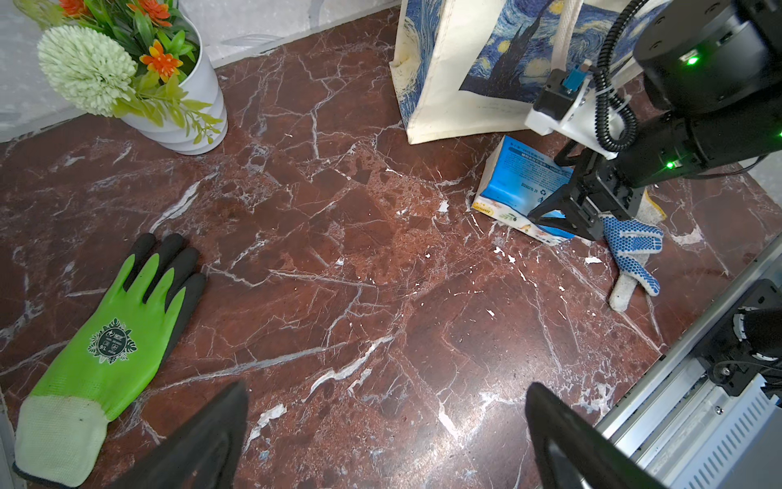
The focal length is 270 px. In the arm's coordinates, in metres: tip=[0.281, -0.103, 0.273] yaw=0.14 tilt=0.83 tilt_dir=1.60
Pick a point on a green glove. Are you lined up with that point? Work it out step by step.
Green glove: pixel (99, 374)
Going straight down, the gripper lands at: (363, 363)
Gap right in the picture ≈ -0.280 m
Gap up in the picture ≈ -0.008 m
Picture right, in the arm's axes = (cos(yaw), sin(yaw)) = (cos(0.14), sin(0.14)) = (0.990, 0.140)
Picture up, in the arm's axes = (-sin(yaw), cos(yaw)) = (-0.140, 0.990)
Move = gap right × picture right + gap up × picture up = -0.280 × (0.990, 0.140) + (-0.008) × (-0.140, 0.990) = (-0.276, -0.047) m
New position = tip + move = (0.281, -0.103) + (-0.276, -0.047) = (0.005, -0.150) m
Distance to move = √((-0.276)² + (-0.047)²) = 0.280 m
Lined up (within 0.02 m)? 0.280 ≥ 0.02, so no
